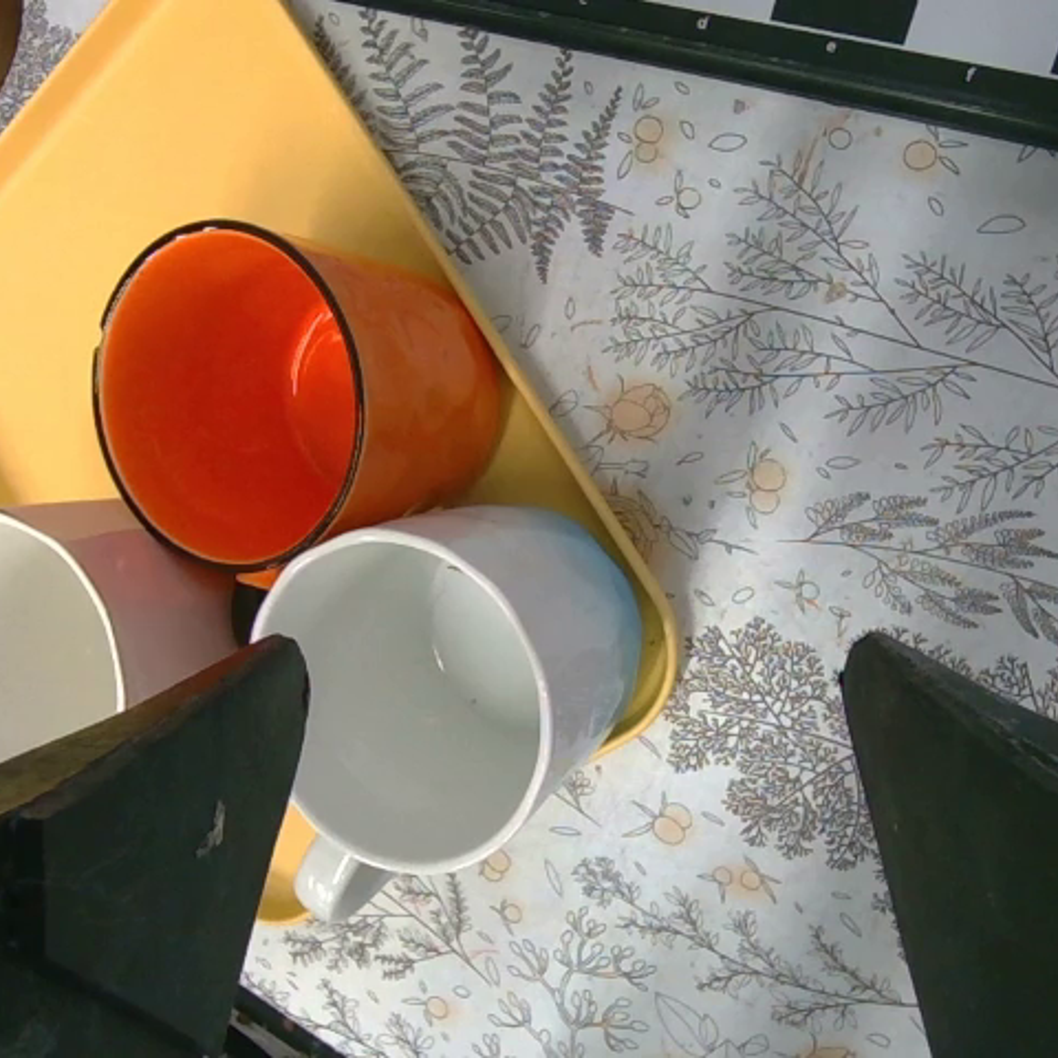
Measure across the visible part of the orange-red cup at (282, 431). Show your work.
Real size ≈ 8.6 cm
Opposite edges: (242, 570), (335, 255)
Apparent size = √((335 − 242)² + (570 − 255)²) = 328 px
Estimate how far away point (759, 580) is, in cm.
29.2
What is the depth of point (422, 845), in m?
0.244
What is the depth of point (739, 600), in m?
0.295
